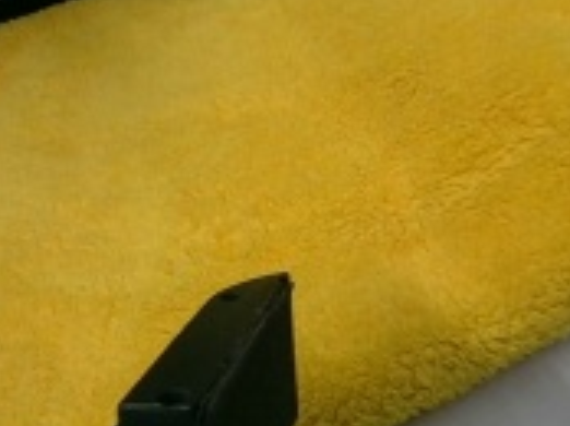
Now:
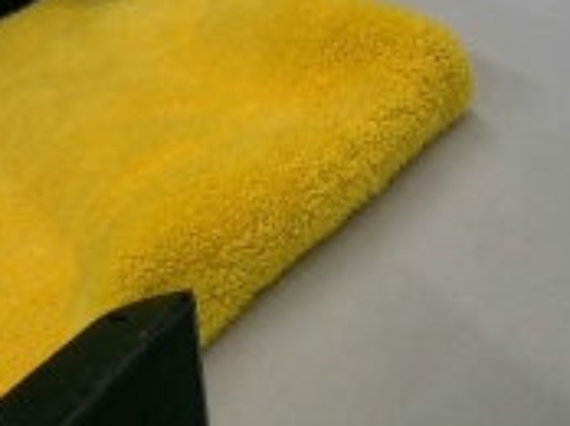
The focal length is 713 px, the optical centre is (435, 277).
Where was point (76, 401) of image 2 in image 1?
on the gripper
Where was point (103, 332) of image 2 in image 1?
on the gripper
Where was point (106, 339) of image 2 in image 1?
on the gripper
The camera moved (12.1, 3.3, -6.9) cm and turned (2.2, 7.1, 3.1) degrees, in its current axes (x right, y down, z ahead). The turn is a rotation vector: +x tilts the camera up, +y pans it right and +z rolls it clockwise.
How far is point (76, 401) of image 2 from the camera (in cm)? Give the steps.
In image 1: it moves with the camera, so can't triangulate
Depth by eye ≈ 6.8 cm
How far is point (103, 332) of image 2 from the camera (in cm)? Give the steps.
In image 1: it moves with the camera, so can't triangulate
Depth by eye ≈ 8.2 cm
